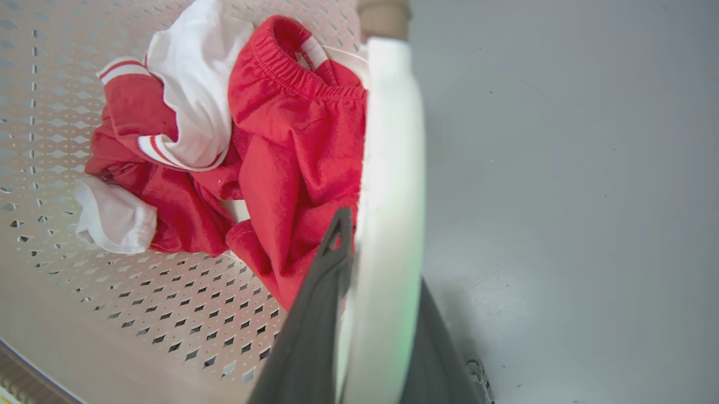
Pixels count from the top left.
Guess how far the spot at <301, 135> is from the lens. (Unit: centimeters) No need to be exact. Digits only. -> 18
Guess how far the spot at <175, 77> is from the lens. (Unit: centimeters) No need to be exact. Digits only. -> 20
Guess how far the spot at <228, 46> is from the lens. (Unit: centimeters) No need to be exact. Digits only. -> 21
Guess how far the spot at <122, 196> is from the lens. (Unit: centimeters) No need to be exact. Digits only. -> 21
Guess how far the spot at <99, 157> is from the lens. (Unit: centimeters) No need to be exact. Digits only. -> 21
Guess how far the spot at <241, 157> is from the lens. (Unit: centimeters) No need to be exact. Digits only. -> 22
